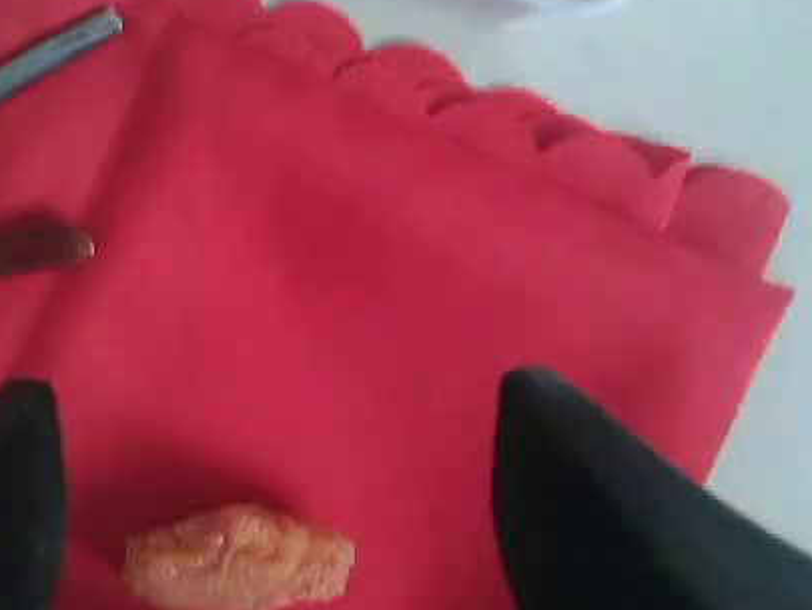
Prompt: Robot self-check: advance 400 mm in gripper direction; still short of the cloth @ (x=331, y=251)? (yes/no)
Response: No

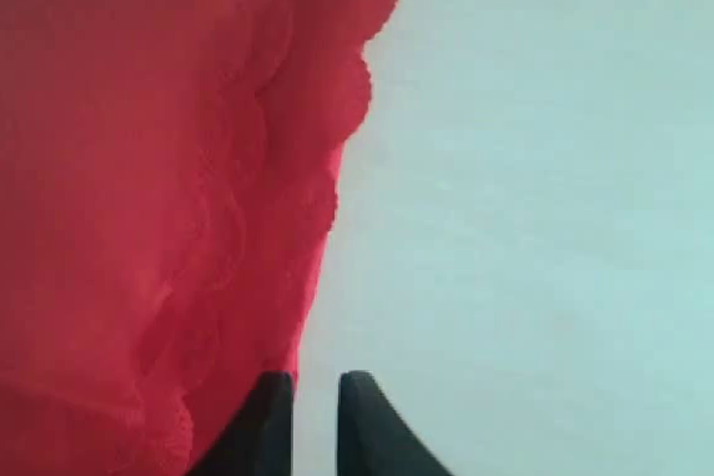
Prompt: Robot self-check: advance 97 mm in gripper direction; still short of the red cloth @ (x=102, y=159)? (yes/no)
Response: Yes

